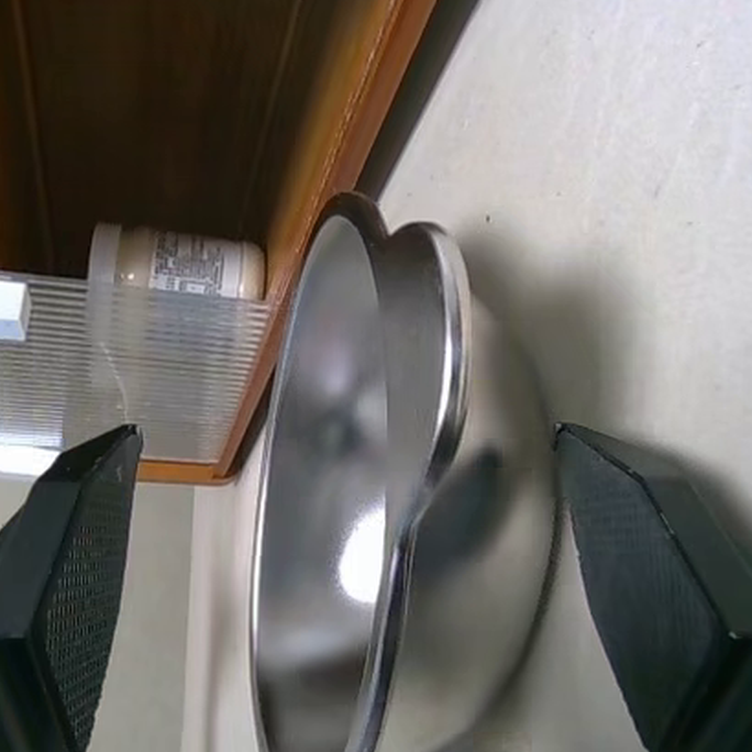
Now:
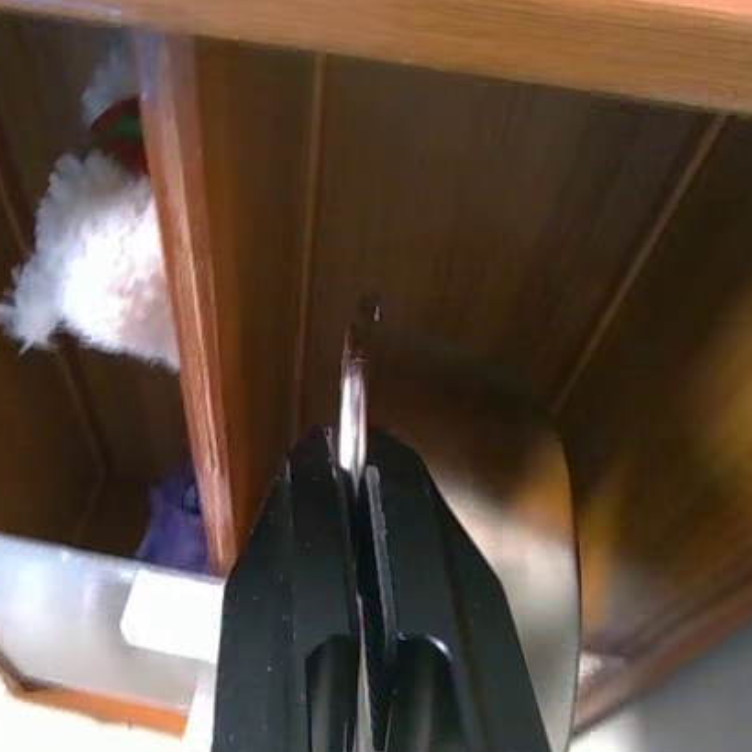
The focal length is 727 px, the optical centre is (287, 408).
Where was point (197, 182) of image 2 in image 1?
out of view
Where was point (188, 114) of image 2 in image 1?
out of view
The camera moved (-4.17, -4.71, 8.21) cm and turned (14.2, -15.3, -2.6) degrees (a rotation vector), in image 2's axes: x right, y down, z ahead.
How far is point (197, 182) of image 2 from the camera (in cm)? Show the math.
In image 1: out of view, so can't triangulate
Depth by eye ≈ 15.8 cm
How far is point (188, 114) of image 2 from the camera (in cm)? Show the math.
In image 1: out of view, so can't triangulate
Depth by eye ≈ 14.6 cm
